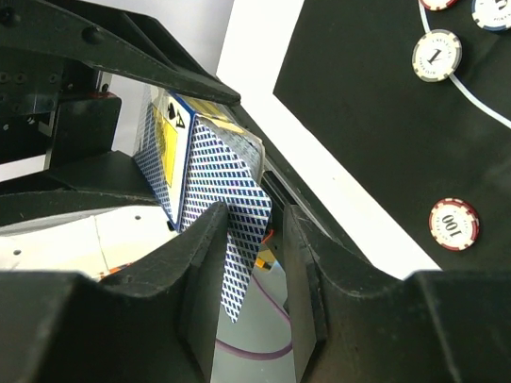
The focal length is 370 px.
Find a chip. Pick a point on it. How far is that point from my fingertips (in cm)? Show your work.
Where the fingertips would meet: pixel (255, 210), depth ≈ 14.9 cm
Chip: pixel (454, 225), depth ≈ 29.8 cm
Forward = object depth − fingertip depth = 29.8 − 14.9 = 14.9 cm
Right of the fingertips ≈ 15.8 cm
Down from the fingertips ≈ 3.2 cm
Straight-line distance = √(forward² + right² + down²) = √(14.9² + 15.8² + 3.2²) = 22.0 cm
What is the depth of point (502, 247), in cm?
27.4
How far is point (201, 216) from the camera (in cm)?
12.3
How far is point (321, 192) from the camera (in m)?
0.442
